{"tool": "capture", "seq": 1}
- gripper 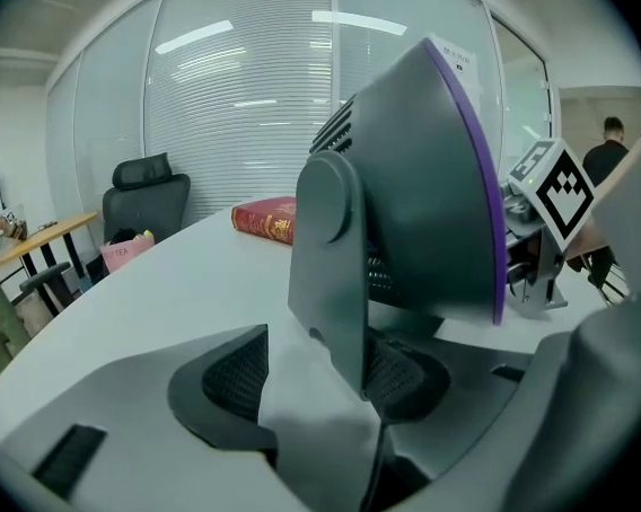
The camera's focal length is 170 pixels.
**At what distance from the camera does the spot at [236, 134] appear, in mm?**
641

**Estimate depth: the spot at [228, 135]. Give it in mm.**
638

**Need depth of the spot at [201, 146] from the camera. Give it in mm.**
644

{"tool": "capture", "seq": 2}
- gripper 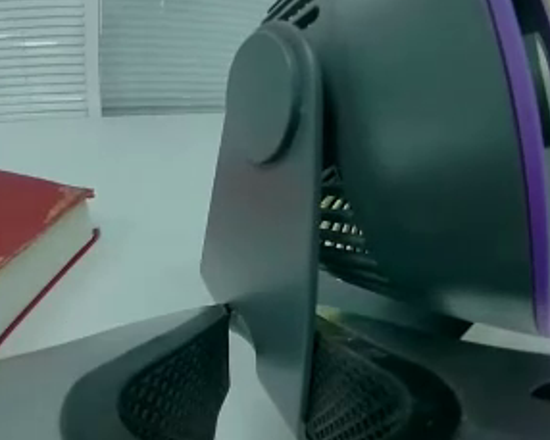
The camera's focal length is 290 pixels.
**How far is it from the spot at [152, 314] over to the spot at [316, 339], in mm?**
155

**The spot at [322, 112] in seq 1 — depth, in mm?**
622

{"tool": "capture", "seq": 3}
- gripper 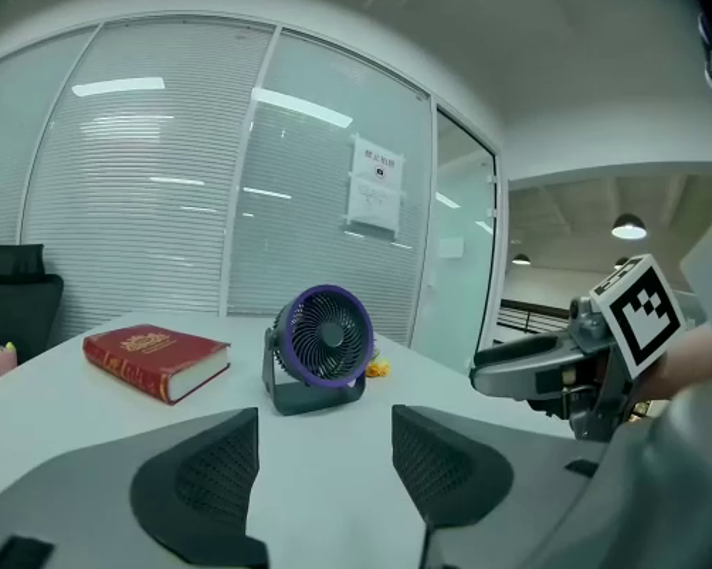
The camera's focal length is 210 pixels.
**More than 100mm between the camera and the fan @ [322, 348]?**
Yes

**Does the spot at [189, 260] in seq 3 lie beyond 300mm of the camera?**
Yes

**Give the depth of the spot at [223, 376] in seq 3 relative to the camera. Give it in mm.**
333

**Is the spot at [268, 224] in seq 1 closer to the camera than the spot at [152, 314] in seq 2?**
No

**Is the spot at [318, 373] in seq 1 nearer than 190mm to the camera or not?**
Yes

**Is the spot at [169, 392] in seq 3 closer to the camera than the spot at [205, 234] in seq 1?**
Yes

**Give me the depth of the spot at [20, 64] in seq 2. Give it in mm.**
463

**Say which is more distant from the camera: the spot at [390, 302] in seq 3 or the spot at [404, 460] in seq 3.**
spot at [390, 302] in seq 3

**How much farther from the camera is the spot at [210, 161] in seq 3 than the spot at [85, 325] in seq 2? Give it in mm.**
555

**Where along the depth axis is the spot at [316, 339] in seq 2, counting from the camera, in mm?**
87

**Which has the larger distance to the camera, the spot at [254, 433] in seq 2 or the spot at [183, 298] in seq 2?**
spot at [183, 298] in seq 2

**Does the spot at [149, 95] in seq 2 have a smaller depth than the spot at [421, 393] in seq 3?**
No

